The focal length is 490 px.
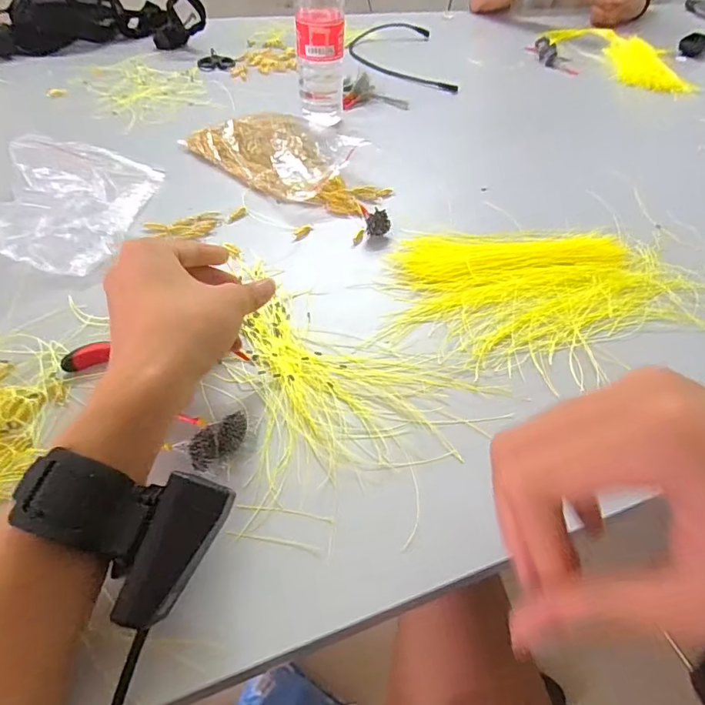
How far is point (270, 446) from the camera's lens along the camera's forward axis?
32.9 cm

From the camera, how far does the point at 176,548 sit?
23.0 cm

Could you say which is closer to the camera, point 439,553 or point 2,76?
point 439,553

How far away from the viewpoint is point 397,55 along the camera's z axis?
92.9 centimetres

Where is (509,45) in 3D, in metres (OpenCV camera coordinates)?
(0.317, -0.619, 0.981)

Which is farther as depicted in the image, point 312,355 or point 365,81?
point 365,81

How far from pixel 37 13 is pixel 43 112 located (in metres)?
0.28

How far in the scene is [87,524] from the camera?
209mm

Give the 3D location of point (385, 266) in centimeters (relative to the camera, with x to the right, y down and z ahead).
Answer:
(3.3, -8.4, 47.7)

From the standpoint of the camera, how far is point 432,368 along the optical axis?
0.39 metres

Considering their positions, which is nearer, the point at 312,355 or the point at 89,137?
the point at 312,355

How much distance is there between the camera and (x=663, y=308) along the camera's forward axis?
0.46 m

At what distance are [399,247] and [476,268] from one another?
82 mm

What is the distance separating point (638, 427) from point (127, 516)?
0.690ft

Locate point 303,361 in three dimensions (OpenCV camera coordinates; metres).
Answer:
(-0.038, 0.007, 0.380)

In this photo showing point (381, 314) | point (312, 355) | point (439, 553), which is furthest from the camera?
point (381, 314)

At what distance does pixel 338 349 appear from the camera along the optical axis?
1.303 ft

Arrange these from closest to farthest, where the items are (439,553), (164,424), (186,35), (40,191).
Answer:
(164,424) < (439,553) < (40,191) < (186,35)

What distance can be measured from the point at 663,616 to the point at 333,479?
196 mm

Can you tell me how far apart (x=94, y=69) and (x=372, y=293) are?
648 millimetres

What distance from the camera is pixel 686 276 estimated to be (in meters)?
0.48

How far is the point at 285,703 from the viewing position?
2.667 feet

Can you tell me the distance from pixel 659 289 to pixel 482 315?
0.19 metres
